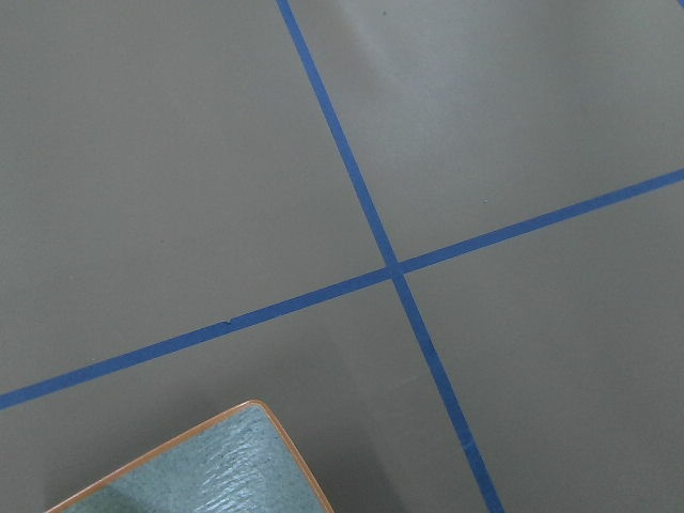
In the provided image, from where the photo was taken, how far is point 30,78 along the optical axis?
1.413 feet

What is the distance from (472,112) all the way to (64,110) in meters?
0.355

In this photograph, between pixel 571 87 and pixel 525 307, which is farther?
pixel 571 87

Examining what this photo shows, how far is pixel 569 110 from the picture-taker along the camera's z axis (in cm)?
45.4

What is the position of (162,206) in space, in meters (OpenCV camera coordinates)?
(-0.143, -0.042, 0.398)

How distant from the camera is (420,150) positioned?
0.430 meters

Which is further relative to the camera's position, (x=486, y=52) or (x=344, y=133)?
(x=486, y=52)

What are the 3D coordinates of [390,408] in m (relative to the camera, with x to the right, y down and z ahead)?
(0.035, 0.107, 0.355)

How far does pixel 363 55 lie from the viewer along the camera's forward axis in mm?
461

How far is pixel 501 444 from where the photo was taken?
1.152 ft

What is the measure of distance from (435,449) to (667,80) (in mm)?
411

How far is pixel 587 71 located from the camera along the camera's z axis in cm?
47.0

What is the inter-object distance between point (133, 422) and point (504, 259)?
0.303m

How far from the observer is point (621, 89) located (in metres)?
0.465

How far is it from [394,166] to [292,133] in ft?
0.305

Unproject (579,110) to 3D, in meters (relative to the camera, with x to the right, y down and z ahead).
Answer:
(0.218, -0.136, 0.454)

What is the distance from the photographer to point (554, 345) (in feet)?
1.239

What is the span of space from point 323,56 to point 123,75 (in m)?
0.179

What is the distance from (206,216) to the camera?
0.397 metres

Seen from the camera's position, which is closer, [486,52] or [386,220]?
[386,220]

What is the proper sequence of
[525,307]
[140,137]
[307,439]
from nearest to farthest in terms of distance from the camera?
[307,439] < [525,307] < [140,137]

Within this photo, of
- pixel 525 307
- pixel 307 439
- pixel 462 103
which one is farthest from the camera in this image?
pixel 462 103

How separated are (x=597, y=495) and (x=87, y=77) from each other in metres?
0.524
